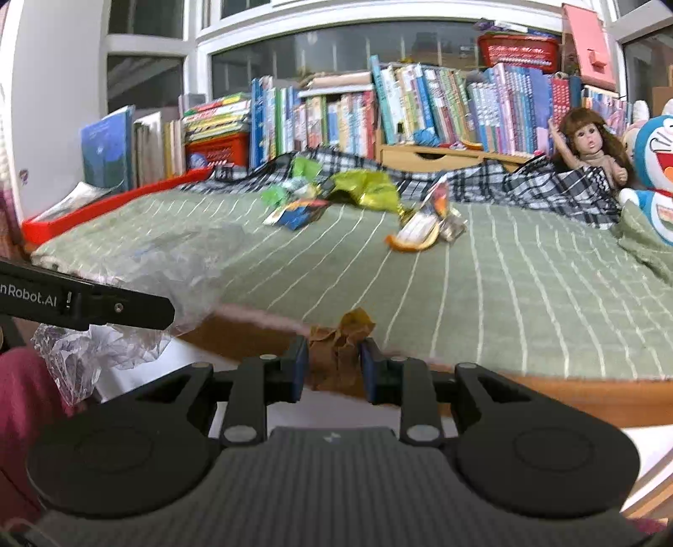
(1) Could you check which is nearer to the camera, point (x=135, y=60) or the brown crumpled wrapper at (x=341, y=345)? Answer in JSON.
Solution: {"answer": "brown crumpled wrapper at (x=341, y=345)"}
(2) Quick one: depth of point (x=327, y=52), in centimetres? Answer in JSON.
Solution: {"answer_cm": 91.8}
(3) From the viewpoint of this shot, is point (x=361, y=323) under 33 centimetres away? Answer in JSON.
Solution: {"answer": true}
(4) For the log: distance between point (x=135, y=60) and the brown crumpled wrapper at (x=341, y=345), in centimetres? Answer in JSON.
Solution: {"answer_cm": 119.6}
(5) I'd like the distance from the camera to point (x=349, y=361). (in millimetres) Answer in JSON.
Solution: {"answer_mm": 131}
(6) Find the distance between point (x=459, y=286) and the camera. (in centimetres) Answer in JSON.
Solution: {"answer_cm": 24.9}
